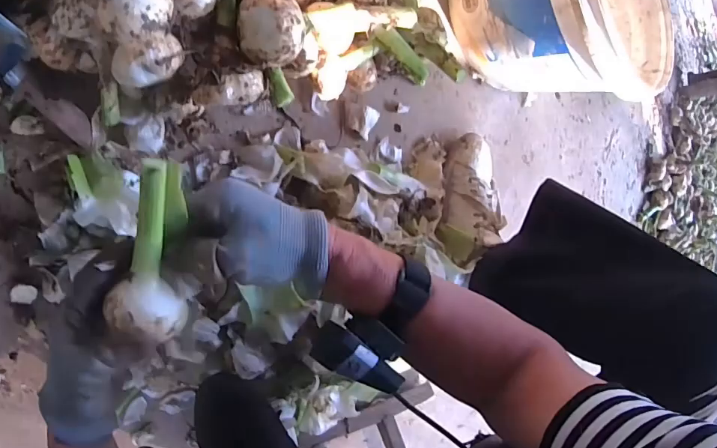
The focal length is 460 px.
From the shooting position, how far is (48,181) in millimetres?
386

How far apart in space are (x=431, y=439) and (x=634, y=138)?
841mm

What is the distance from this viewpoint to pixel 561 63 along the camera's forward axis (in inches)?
20.09

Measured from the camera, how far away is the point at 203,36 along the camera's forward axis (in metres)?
0.333

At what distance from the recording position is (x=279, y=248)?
0.939 ft

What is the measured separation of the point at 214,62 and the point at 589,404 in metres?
0.351

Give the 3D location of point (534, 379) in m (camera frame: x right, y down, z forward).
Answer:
(0.131, 0.109, 0.301)

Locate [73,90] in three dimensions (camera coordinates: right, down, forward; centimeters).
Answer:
(-27.7, -13.3, 37.7)

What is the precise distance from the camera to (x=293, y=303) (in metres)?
0.437

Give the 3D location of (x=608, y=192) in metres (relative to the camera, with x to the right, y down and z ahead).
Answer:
(0.570, -0.062, 0.923)

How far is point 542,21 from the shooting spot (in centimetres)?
48.0

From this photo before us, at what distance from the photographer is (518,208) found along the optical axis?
29.11 inches

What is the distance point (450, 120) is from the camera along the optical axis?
2.074ft

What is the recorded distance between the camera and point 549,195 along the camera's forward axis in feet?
1.772
